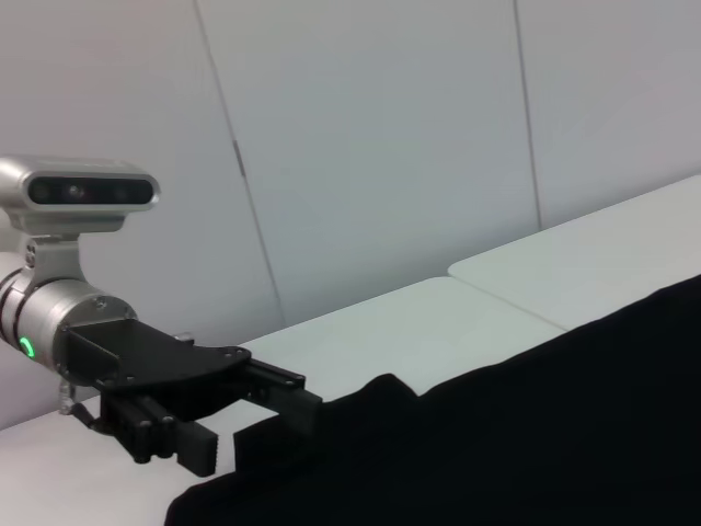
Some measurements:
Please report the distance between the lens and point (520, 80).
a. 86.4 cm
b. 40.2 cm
a
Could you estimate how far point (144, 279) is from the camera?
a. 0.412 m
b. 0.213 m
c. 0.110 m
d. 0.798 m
d
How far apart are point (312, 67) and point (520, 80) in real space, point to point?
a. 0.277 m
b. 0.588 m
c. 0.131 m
a
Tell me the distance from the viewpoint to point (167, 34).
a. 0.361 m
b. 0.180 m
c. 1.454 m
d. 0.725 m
d
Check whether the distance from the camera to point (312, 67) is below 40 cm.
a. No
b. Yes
a
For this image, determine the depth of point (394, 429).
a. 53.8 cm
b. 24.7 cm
a
